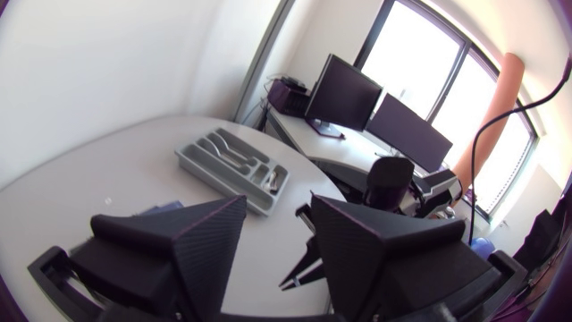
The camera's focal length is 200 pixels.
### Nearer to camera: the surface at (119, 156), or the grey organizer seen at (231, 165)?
the surface at (119, 156)

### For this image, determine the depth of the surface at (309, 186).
83.6 centimeters

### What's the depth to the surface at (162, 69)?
67.7 centimeters

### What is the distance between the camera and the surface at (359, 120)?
157.6 centimeters

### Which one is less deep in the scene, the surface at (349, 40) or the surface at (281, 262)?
the surface at (281, 262)

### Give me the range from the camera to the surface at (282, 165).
88.6 centimeters

